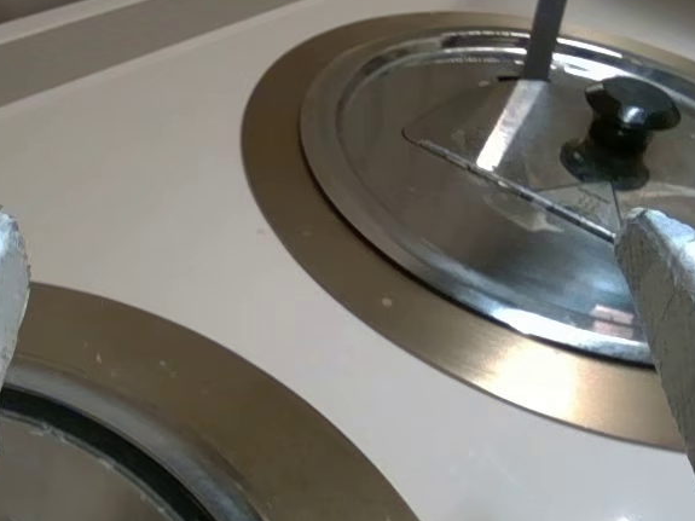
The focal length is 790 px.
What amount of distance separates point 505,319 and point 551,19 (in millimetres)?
218

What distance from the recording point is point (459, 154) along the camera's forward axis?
1.174 feet

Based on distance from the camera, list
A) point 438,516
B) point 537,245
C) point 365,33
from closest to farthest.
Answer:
point 438,516 < point 537,245 < point 365,33

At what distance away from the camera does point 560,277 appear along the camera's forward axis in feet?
0.984

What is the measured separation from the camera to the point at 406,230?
0.303 m

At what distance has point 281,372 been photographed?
0.244 m

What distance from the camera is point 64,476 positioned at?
7.91 inches

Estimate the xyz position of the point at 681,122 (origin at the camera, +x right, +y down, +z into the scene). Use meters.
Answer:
(0.164, -0.068, 0.413)

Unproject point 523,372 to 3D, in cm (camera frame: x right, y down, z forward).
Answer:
(5.6, 3.7, 26.2)

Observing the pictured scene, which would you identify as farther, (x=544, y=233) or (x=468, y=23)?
(x=468, y=23)

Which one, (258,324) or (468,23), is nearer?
(258,324)

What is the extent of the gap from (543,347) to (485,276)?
0.113 feet

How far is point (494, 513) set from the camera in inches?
8.70

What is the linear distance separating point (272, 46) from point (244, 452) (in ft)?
0.853

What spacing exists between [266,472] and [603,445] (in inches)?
4.15

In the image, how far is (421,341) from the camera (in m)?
0.265

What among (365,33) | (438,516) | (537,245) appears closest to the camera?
(438,516)

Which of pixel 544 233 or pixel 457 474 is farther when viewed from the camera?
pixel 544 233

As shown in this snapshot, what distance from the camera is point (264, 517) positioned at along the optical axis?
0.198 metres

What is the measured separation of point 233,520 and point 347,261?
0.119 meters

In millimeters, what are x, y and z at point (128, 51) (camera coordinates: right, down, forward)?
(-104, -99, 366)

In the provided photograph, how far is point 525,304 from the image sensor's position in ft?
0.923

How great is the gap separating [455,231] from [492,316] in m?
0.047
